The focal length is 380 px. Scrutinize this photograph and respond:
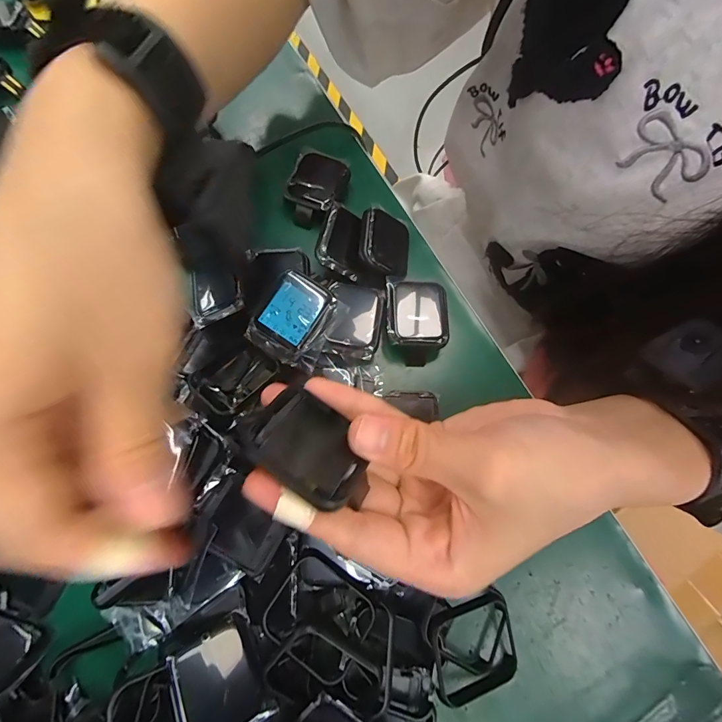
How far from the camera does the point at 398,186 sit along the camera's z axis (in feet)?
1.54

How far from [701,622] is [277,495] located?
0.61 meters

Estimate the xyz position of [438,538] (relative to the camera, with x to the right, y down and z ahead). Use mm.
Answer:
(28, 64, 140)

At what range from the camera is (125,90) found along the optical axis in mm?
119

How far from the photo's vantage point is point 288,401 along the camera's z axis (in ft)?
0.48

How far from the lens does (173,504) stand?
0.12 m

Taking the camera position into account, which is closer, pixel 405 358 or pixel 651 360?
pixel 651 360

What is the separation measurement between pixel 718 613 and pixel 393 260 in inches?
24.15

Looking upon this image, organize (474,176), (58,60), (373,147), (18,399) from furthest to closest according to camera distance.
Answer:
(373,147) → (474,176) → (58,60) → (18,399)

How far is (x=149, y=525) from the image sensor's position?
11.4 centimetres

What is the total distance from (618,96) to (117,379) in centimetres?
22.8

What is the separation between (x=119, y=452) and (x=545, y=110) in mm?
239

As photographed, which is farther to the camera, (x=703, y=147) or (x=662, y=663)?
(x=662, y=663)

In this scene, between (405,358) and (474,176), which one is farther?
(474,176)

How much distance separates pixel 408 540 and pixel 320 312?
0.405 ft

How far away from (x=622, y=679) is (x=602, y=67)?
0.29 meters

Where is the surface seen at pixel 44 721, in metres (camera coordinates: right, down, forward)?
(-0.134, 0.152, 0.163)

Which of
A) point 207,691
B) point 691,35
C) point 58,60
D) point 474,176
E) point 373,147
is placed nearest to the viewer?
point 58,60

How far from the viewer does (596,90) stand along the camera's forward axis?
6.80 inches

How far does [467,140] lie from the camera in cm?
31.2

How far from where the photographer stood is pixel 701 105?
0.16m

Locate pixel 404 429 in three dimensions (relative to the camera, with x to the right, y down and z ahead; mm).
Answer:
(16, 25, 143)

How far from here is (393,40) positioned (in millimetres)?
243
